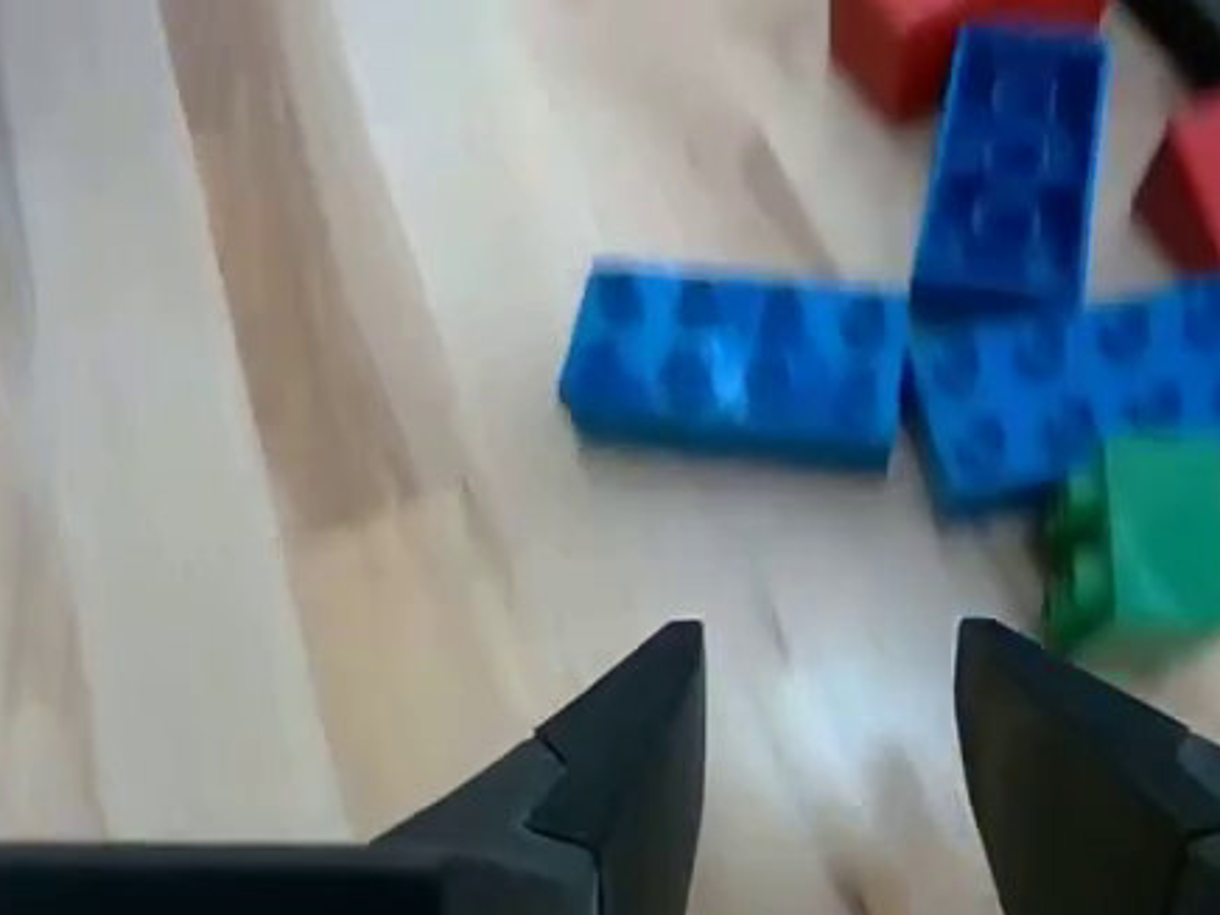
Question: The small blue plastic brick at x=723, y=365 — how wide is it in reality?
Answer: 3.4 centimetres.

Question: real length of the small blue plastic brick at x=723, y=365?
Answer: 6.2 centimetres.

